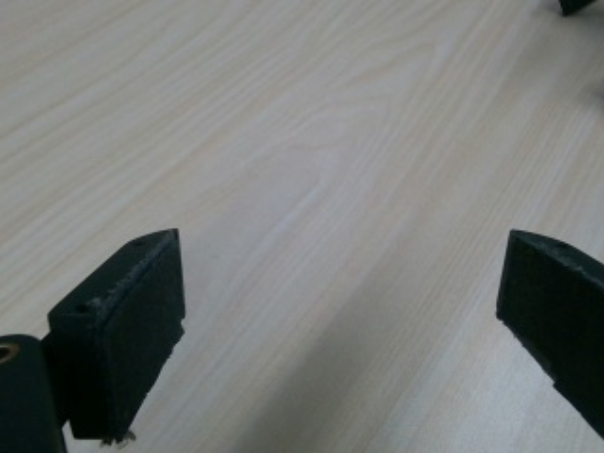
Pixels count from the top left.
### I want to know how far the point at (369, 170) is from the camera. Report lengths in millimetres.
202 mm

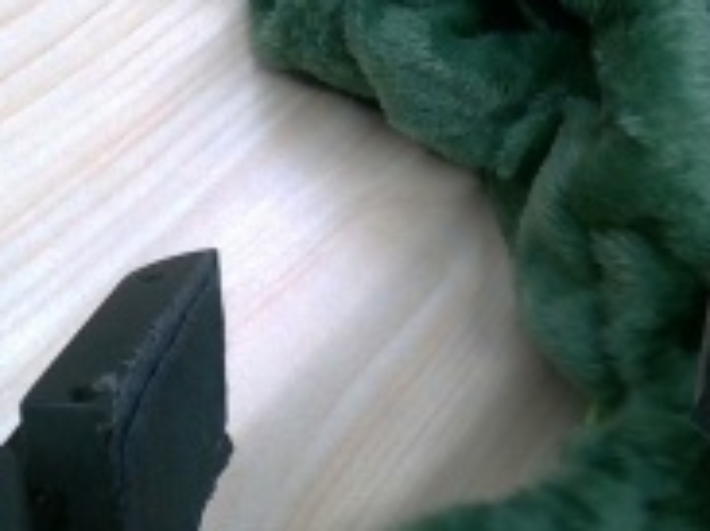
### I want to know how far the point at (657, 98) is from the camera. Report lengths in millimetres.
160 mm

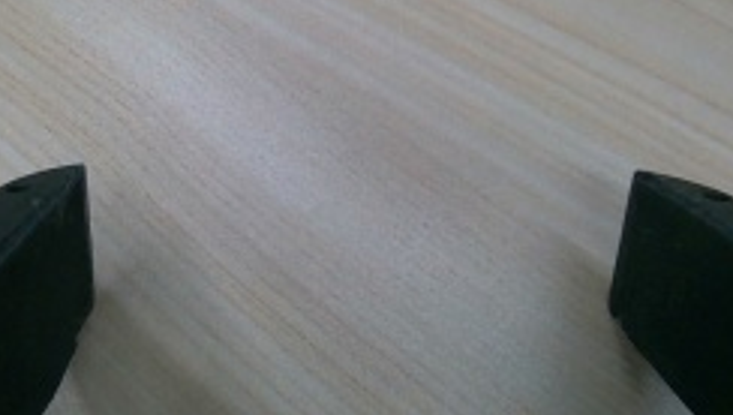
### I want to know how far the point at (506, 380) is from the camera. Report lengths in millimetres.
101 mm

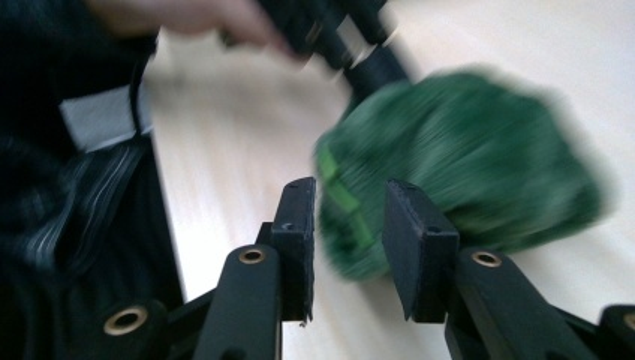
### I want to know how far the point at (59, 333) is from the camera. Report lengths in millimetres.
236 mm

